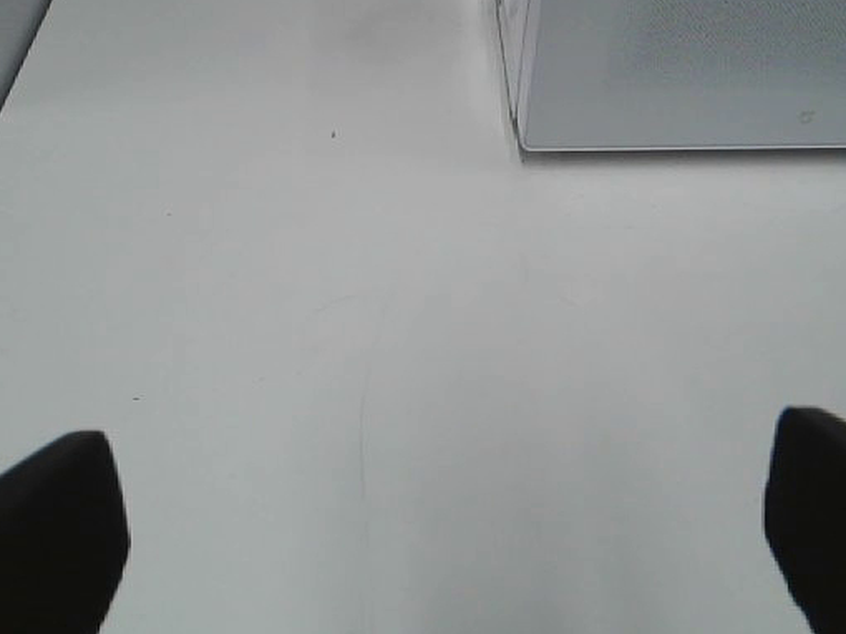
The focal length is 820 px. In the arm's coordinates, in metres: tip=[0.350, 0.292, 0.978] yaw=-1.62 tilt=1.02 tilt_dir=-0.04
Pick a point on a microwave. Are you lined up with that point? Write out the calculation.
Microwave: pixel (626, 55)
Spot straight below the gripper: below the image
Gap right in the image ≈ 0.106 m
Gap up in the image ≈ 0.372 m
Image right, in the arm's axes = (cos(yaw), sin(yaw)) = (cos(-1.62), sin(-1.62)) = (-0.049, -0.999)
Image up, in the arm's axes = (-sin(yaw), cos(yaw)) = (0.999, -0.049)
Move = gap right × image right + gap up × image up = 0.106 × (-0.049, -0.999) + 0.372 × (0.999, -0.049) = (0.366, -0.124) m
Goal = tip + move = (0.350, 0.292) + (0.366, -0.124) = (0.716, 0.168) m
Length of the move = √(0.366² + (-0.124)²) = 0.386 m
Lined up (within 0.02 m)? 0.386 ≥ 0.02, so no
